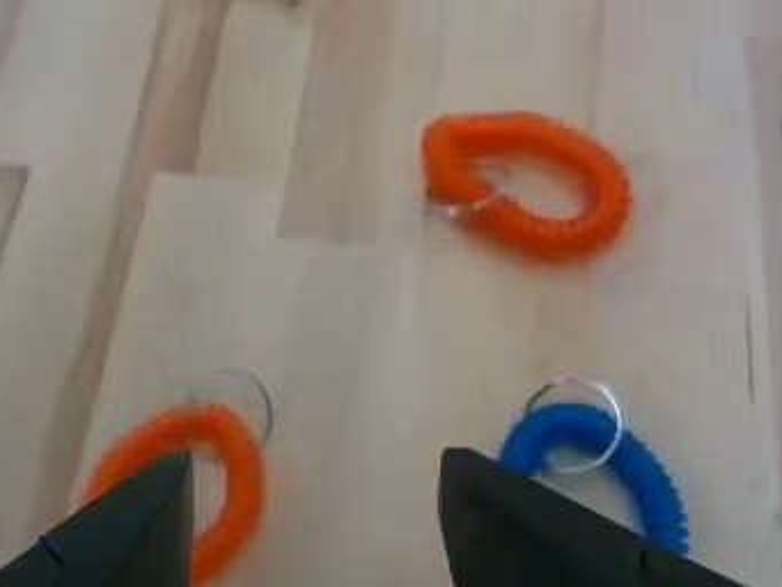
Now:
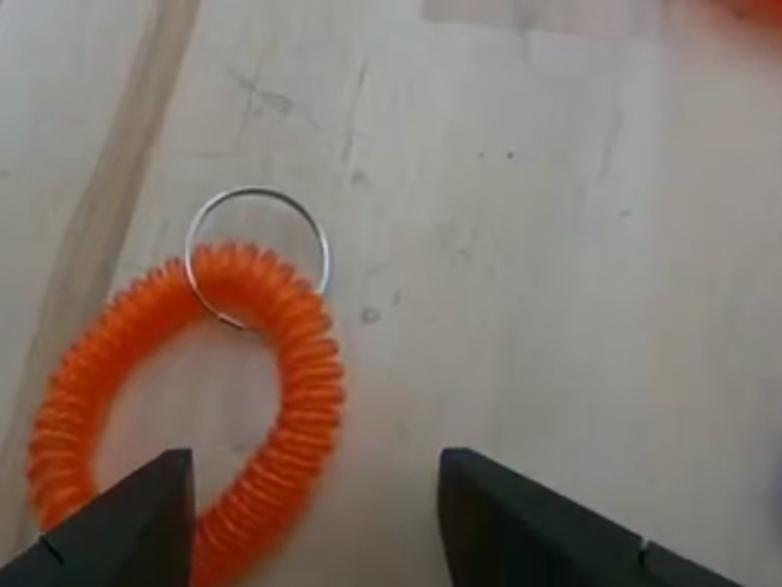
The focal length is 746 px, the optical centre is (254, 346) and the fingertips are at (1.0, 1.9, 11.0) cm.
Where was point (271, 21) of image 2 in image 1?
[186, 236]
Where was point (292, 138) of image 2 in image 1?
[199, 316]
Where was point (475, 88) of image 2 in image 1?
[310, 282]
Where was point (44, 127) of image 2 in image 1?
[46, 311]
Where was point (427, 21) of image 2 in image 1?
[282, 237]
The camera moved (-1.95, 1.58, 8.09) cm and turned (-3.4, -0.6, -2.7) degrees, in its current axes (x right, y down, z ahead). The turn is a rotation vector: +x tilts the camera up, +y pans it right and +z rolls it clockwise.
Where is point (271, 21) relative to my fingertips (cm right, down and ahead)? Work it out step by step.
Match in image 1: (186, 236)
Lens distortion: small
Without the rotation = (186, 236) rotated by (3.4, 0.6, 2.7) degrees = (200, 188)
Shift in y = 188 - 21 = 167 px
Pixels from centre = 188 - 346 = -158 px
Depth = (focal length * move down - pixels from centre * move ahead) / shift = (746 * 1.58 - (-158) * 8.09) / 167 = (1178.68 - (-1278.22)) / 167 = 2456.9 / 167 = 14.7 cm
Right of the camera = (x - centre x) * depth / focal length = (271 - 254) * 14.7 / 746 = 0.3 cm
Down from the camera = (y - centre y) * depth / focal length = (21 - 346) * 14.7 / 746 = -6.4 cm
Offset = (right, down, depth) - fingertips = (0.3, -6.4, 14.7) - (1.0, 1.9, 11.0) = (-0.7, -8.3, 3.7) cm
Between the fingers? no
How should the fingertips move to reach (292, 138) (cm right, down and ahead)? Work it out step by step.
Match in image 1: (199, 316)
Lens distortion: small
Without the rotation = (199, 316) rotated by (3.4, 0.6, 2.7) degrees = (209, 269)
Shift in y = 269 - 138 = 131 px
Pixels from centre = 269 - 346 = -77 px
Depth = (focal length * move down - pixels from centre * move ahead) / shift = (746 * 1.58 - (-77) * 8.09) / 131 = (1178.68 - (-622.93)) / 131 = 1801.61 / 131 = 13.8 cm
Right of the camera = (x - centre x) * depth / focal length = (292 - 254) * 13.8 / 746 = 0.7 cm
Down from the camera = (y - centre y) * depth / focal length = (138 - 346) * 13.8 / 746 = -3.8 cm
Offset = (right, down, depth) - fingertips = (0.7, -3.8, 13.8) - (1.0, 1.9, 11.0) = (-0.3, -5.7, 2.8) cm
Between the fingers? no
